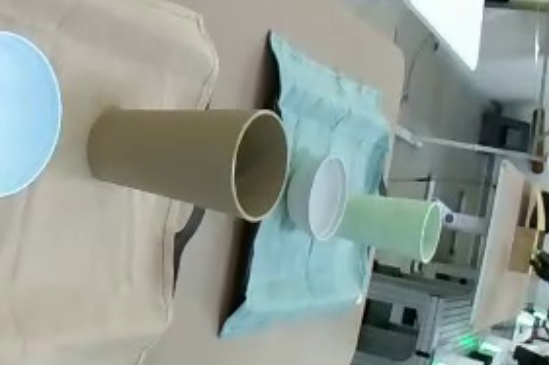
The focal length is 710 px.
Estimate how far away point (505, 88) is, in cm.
472.6
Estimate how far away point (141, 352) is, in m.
0.742
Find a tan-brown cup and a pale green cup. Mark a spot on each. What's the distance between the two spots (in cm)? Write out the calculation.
Tan-brown cup: pixel (219, 159), depth ≈ 51.6 cm
Pale green cup: pixel (403, 227), depth ≈ 95.3 cm
Offset across the image ≈ 26.6 cm
Depth offset = 95.3 − 51.6 = 43.7 cm
Straight-line distance = √(offset across the image² + depth offset²) = √(26.6² + 43.7²) = 51.2 cm
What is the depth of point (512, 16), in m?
4.209
